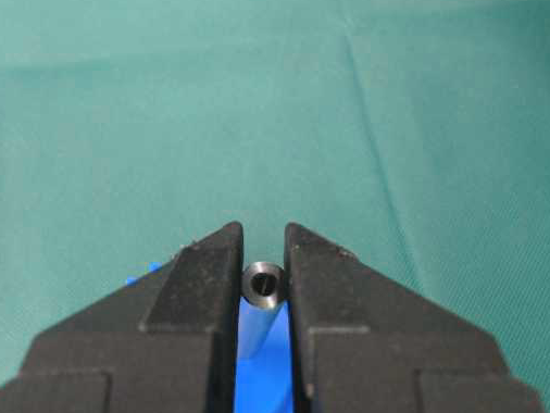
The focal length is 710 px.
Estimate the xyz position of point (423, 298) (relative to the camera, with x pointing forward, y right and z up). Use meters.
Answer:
(0.109, 0.023, -0.014)

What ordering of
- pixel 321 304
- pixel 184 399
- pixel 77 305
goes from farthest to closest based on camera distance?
pixel 77 305 > pixel 321 304 > pixel 184 399

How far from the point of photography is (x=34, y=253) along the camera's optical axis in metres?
0.28

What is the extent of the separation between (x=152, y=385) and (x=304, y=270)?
45 millimetres

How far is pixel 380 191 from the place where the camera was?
0.29 metres

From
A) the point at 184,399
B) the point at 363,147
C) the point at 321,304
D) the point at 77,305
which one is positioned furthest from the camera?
the point at 363,147

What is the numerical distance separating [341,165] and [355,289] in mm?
188

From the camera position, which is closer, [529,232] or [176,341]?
[176,341]

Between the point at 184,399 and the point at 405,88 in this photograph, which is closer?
the point at 184,399

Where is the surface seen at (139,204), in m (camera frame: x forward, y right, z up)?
(0.286, -0.055, 0.001)

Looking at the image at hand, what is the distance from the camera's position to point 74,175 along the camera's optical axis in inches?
11.53

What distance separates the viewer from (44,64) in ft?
1.06

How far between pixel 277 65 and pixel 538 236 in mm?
135

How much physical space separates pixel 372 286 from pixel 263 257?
0.16 metres

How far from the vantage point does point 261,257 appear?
0.904ft

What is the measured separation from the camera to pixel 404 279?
0.27 metres

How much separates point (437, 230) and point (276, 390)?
109mm

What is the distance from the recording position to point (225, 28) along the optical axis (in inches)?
13.15

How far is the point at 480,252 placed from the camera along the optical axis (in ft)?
0.91

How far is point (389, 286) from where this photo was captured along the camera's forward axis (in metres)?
0.11

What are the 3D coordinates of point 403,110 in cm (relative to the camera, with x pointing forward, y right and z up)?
(31.1, 5.6, 4.2)

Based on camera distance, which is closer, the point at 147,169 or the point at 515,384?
the point at 515,384

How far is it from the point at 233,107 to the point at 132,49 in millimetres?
58
